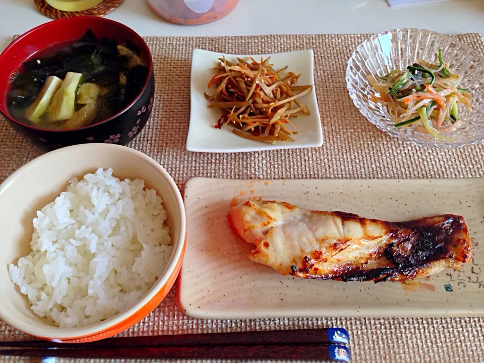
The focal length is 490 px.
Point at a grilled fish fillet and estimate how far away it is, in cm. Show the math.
Position in the image: (350, 243)
Edges: (235, 231), (471, 253)
Size in pixels = √((471 − 235)² + (253 − 231)²) = 237 px
Physical size ≈ 15.6 cm
Distance = focal length × physical size / size in pixels = 490 × 15.6 / 237 = 32.3 cm
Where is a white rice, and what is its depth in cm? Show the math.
Position in the image: (95, 251)
Edges: (34, 311), (152, 189)
Size in pixels = √((152 − 34)² + (311 − 189)²) = 170 px
Physical size ≈ 10.6 cm
Distance = focal length × physical size / size in pixels = 490 × 10.6 / 170 = 30.6 cm
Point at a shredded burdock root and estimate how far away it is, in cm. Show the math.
Position in the image: (257, 99)
Edges: (212, 78), (308, 114)
Size in pixels = √((308 − 212)² + (114 − 78)²) = 103 px
Physical size ≈ 8.1 cm
Distance = focal length × physical size / size in pixels = 490 × 8.1 / 103 = 38.5 cm
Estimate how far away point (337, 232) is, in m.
0.32
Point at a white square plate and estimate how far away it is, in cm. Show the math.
Position in the image: (225, 135)
Edges: (190, 111), (315, 100)
Size in pixels = √((315 − 190)² + (111 − 100)²) = 125 px
Physical size ≈ 9.8 cm
Distance = focal length × physical size / size in pixels = 490 × 9.8 / 125 = 38.4 cm
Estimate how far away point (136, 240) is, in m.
0.32
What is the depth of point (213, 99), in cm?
39.8
